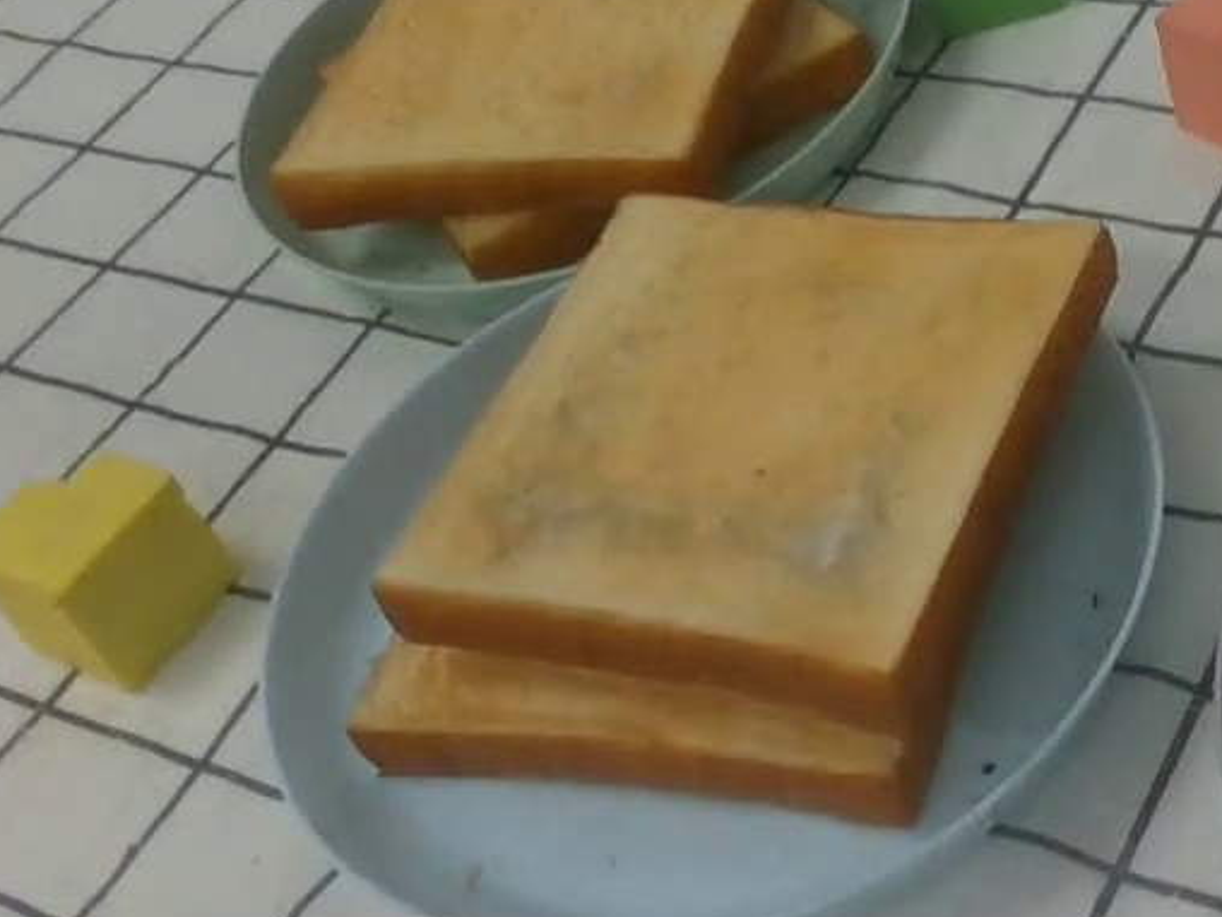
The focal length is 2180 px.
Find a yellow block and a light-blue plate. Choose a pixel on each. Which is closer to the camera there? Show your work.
Yellow block: pixel (102, 566), depth: about 46.3 cm
Light-blue plate: pixel (592, 872), depth: about 41.1 cm
Comparison: 41.1 < 46.3
Closer: light-blue plate
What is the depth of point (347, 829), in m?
0.418
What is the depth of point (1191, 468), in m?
0.447
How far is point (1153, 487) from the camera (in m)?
0.425
